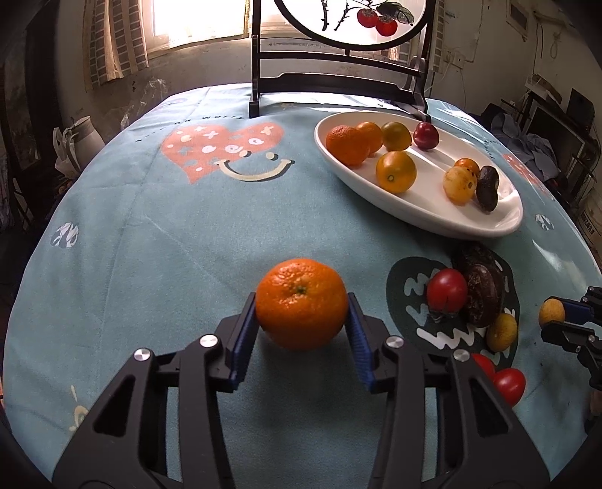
Quick check: width of the orange @ <301, 304>?
(1) 4.2 cm
(2) 8.8 cm
(3) 18.6 cm
(1) 4.2 cm
How much distance lies between the orange @ <301, 304> and the red tomato @ <446, 289>, point to point?
(1) 9.3 cm
(2) 6.1 cm
(1) 9.3 cm
